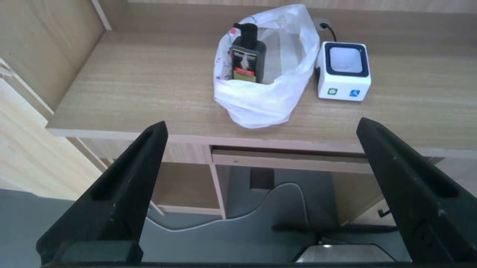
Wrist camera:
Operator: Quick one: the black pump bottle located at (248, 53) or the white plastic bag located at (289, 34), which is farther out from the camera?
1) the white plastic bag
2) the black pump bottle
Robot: 1
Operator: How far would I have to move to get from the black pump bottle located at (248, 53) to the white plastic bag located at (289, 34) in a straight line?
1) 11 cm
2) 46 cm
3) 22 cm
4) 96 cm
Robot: 3
